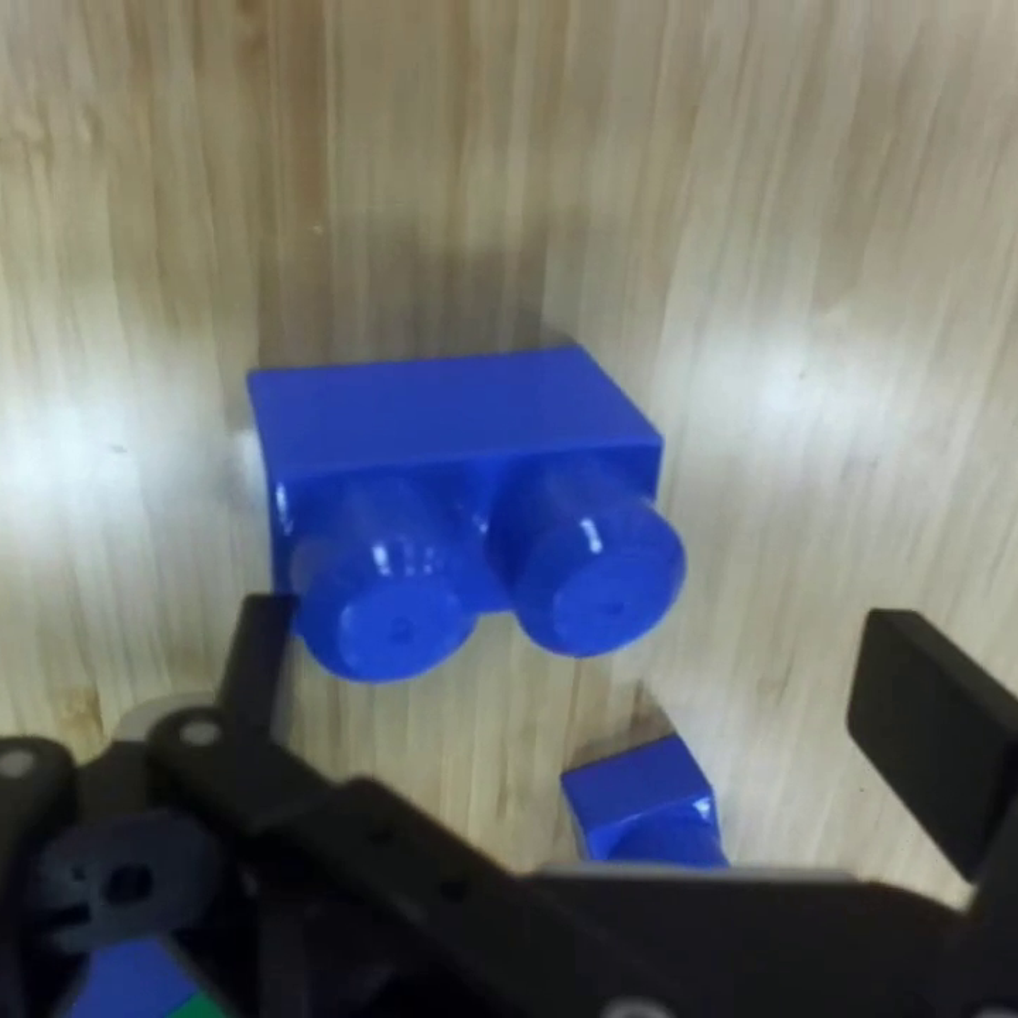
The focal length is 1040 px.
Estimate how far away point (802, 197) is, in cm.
18.6
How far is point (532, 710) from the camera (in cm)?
24.2
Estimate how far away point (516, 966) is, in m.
0.07
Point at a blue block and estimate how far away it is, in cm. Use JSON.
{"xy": [460, 468], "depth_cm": 15.3}
